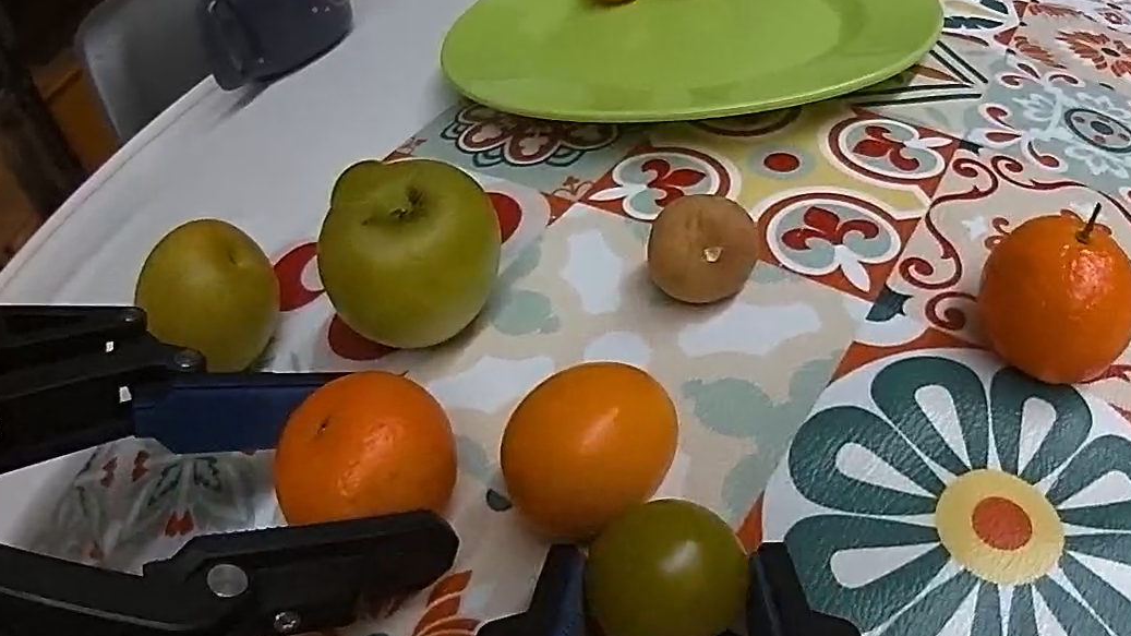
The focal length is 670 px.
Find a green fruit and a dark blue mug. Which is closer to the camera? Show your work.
Green fruit: pixel (665, 574), depth: about 10.7 cm
Dark blue mug: pixel (277, 8), depth: about 30.3 cm
Comparison: 10.7 < 30.3
Closer to the camera: green fruit
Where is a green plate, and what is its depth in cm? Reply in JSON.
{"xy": [805, 18], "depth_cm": 26.5}
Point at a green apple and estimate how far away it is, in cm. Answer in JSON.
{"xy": [411, 229], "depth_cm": 14.7}
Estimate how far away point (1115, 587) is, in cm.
11.5
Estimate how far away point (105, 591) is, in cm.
7.0
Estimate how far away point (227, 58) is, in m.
0.29
